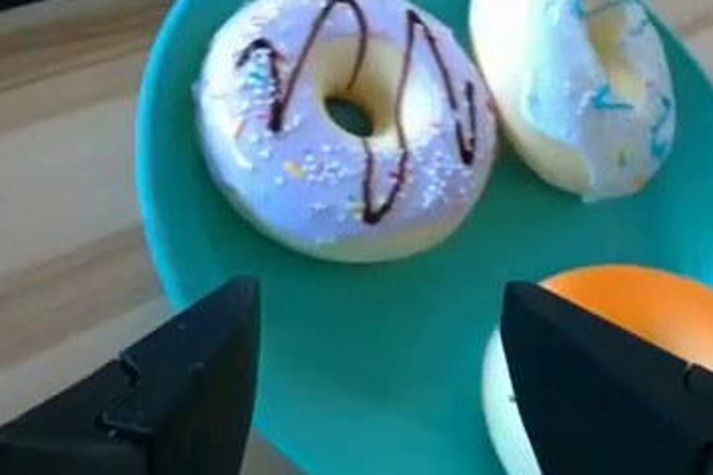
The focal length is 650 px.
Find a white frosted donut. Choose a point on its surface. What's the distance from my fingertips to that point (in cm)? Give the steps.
Where the fingertips would meet: at (397, 313), depth ≈ 11.0 cm
White frosted donut: at (357, 197), depth ≈ 15.6 cm
Forward = object depth − fingertip depth = 15.6 − 11.0 = 4.6 cm
Right of the fingertips ≈ -0.5 cm
Down from the fingertips ≈ -2.0 cm
Distance = √(forward² + right² + down²) = √(4.6² + (-0.5)² + (-2.0)²) = 5.0 cm
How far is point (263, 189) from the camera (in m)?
0.154
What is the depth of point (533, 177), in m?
0.215
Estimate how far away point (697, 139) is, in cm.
22.5
